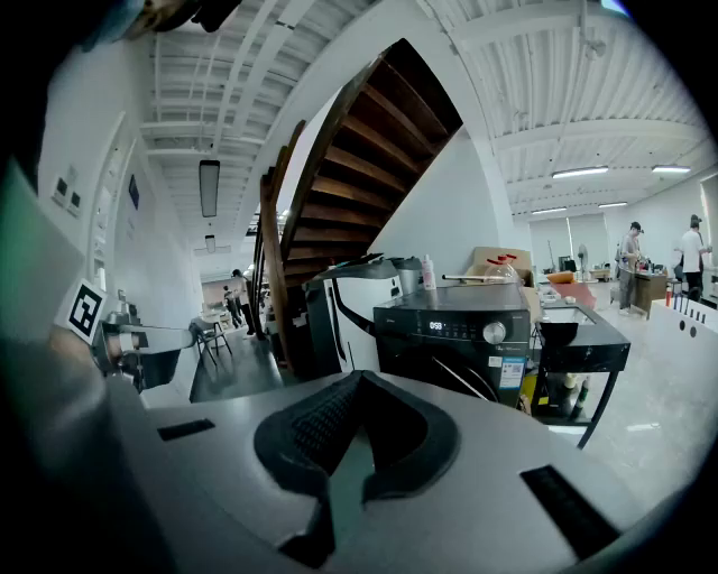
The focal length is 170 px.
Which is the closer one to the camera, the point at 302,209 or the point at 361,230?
the point at 302,209

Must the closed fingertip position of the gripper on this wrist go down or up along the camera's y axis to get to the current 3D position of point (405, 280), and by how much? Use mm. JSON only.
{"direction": "up", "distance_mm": 119}

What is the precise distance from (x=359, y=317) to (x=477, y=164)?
2.014m

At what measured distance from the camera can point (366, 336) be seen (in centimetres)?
102.4

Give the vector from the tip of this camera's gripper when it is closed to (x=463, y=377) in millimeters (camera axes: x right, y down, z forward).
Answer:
(332, 232, 349)

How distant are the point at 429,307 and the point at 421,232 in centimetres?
161.5

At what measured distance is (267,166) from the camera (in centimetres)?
151.7

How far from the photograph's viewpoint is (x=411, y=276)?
5.348 ft

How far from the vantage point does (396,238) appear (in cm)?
216.3

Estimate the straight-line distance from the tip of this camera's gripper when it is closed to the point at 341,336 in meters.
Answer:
1.051

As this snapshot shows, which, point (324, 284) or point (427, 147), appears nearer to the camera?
point (324, 284)

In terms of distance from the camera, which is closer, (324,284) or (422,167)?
(324,284)

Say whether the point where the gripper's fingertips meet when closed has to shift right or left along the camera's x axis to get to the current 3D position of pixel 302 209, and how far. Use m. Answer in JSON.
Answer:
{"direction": "left", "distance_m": 0.515}

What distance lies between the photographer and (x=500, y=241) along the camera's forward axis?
144.6 centimetres

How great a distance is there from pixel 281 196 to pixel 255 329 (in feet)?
9.133

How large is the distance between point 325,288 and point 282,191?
1.295 m

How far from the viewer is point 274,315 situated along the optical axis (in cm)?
196.6

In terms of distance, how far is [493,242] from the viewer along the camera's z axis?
4.876 ft

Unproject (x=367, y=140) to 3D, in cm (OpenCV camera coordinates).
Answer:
(4.9, -123.0, 115.9)

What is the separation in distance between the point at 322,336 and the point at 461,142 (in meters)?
2.452

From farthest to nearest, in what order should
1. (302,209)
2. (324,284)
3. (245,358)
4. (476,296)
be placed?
(245,358) → (302,209) → (324,284) → (476,296)

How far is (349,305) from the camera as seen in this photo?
105.6 centimetres

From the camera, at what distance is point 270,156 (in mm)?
1373

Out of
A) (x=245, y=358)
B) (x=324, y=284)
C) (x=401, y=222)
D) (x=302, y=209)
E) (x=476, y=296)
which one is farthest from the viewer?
(x=245, y=358)

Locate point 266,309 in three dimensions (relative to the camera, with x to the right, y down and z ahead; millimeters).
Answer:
(-1230, 290, 2025)

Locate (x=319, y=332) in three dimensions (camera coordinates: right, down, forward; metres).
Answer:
(-0.320, 0.340, 1.244)

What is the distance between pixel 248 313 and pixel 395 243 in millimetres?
3327
